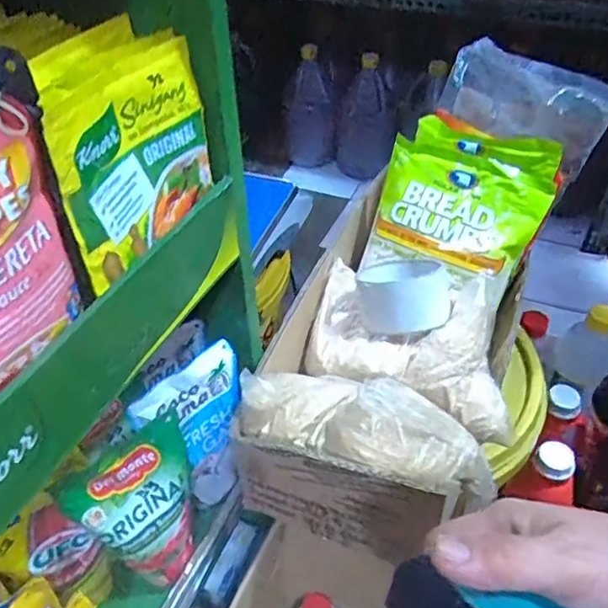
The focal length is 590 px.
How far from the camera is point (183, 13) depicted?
0.30m

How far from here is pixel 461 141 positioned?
22.84 inches

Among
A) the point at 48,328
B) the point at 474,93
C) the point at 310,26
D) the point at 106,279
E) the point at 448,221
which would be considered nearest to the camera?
the point at 48,328

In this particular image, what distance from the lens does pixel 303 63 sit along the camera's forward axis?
1.42 m

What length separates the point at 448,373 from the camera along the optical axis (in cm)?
49.3

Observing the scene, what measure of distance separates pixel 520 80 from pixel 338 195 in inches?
34.74

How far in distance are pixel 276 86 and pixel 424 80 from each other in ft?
1.43

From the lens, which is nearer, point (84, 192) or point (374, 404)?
point (84, 192)

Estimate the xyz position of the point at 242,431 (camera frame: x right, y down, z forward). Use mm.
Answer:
(-49, 100, 462)

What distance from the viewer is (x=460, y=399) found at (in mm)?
490

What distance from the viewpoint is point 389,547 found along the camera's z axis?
1.516 ft

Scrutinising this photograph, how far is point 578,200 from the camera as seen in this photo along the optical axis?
1168 millimetres

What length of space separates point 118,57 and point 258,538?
0.56m

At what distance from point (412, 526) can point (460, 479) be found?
0.05 metres

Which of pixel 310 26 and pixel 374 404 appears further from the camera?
pixel 310 26

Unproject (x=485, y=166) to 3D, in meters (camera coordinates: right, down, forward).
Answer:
(0.175, -0.133, 0.569)

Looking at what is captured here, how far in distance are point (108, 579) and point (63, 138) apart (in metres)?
0.39

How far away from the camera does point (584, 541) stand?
0.25m

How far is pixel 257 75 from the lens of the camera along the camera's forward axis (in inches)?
60.39

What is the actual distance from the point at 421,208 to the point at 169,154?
0.32 meters

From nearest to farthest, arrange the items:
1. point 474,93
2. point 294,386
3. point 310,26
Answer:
point 294,386 → point 474,93 → point 310,26

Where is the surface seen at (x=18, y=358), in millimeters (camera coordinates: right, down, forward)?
(-131, 25, 264)

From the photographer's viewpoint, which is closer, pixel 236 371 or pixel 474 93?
pixel 236 371
